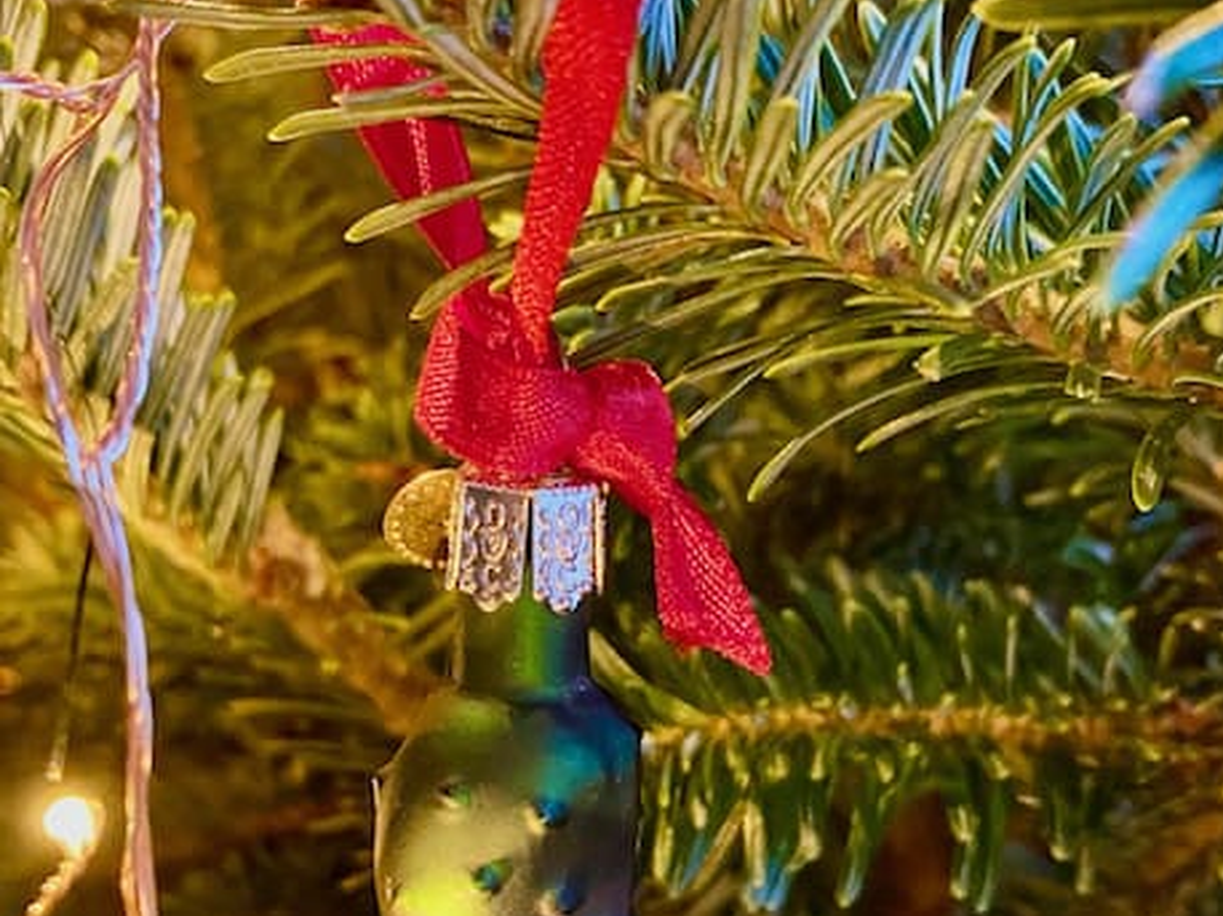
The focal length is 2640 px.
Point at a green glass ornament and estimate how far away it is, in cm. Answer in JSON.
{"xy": [522, 863], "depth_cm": 23.9}
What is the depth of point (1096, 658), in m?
0.32
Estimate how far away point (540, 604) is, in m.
0.24
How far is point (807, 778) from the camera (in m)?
0.31
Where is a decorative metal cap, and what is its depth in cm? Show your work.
Pixel: (503, 535)
Edge pixels: (385, 516), (604, 554)
Size in the image = √((604 − 385)² + (554 − 516)²) = 222 px
Real size ≈ 2.0 cm
Depth = focal length × real size / size in the image = 2640 × 2.0 / 222 = 23.8 cm
